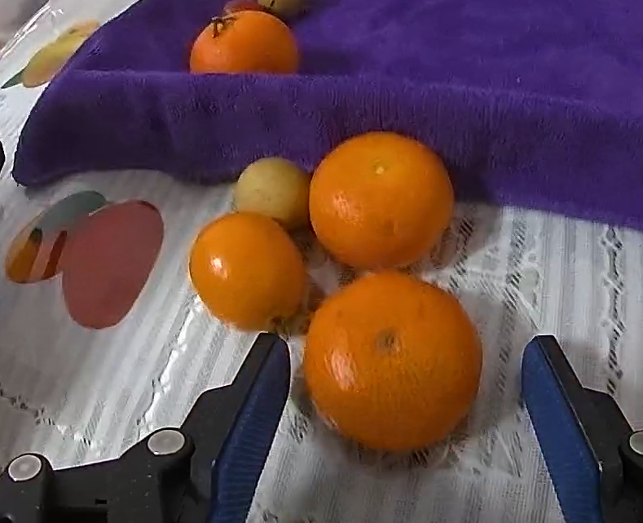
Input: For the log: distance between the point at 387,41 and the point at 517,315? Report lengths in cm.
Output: About 13.2 cm apart.
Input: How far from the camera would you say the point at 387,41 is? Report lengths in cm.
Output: About 19.8 cm.
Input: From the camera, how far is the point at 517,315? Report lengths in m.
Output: The point at 517,315 sits about 0.127 m away.
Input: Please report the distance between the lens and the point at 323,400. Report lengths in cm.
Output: About 10.6 cm from the camera.
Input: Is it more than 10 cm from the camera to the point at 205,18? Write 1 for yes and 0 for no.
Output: 1
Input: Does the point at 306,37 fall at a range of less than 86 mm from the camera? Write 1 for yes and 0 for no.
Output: 0
